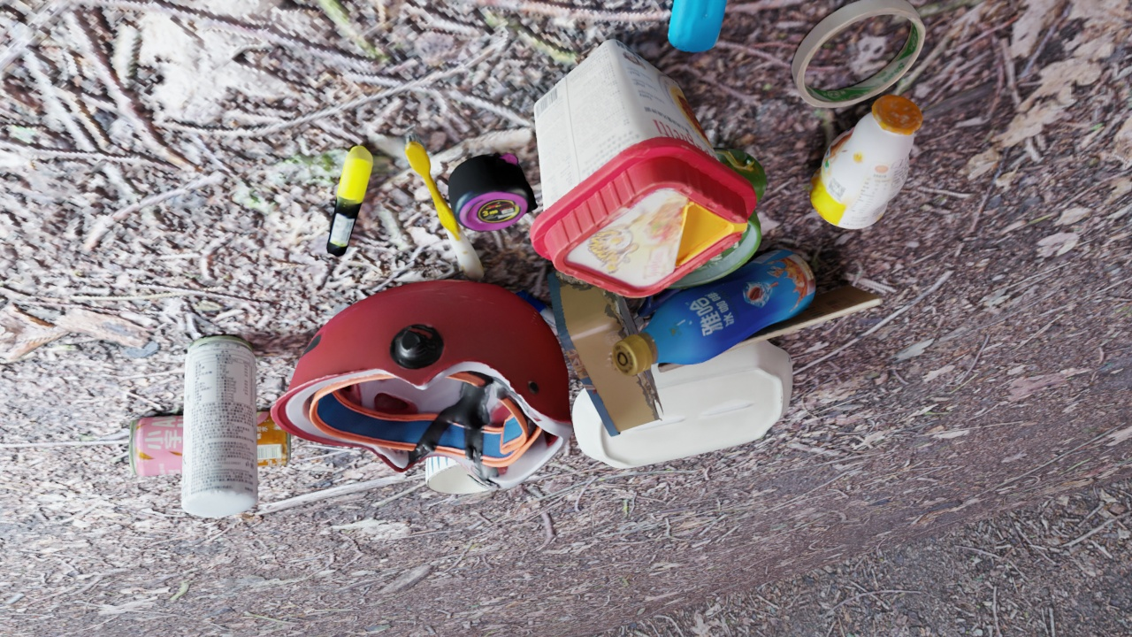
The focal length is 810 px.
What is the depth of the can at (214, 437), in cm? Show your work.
Edges: (219, 335), (219, 517)
Actual span parallel to the image plane ≈ 15.5 cm
Span in the image = 517 - 335 = 182 px
Distance = focal length × actual span / span in the image = 810 × 15.5 / 182 = 69.0 cm
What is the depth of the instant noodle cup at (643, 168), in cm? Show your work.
Edges: (550, 88), (687, 274)
Actual span parallel to the image plane ≈ 14.5 cm
Span in the image = √((687 - 550)² + (274 - 88)²) = 231 px
Distance = focal length × actual span / span in the image = 810 × 14.5 / 231 = 50.8 cm
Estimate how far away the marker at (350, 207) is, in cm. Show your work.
Edges: (364, 146), (333, 255)
Actual span parallel to the image plane ≈ 8.1 cm
Span in the image = √((364 - 333)² + (255 - 146)²) = 113 px
Distance = focal length × actual span / span in the image = 810 × 8.1 / 113 = 58.1 cm
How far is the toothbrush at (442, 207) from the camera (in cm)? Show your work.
Edges: (408, 138), (478, 280)
Actual span parallel to the image plane ≈ 11.9 cm
Span in the image = √((478 - 408)² + (280 - 138)²) = 158 px
Distance = focal length × actual span / span in the image = 810 × 11.9 / 158 = 61.0 cm
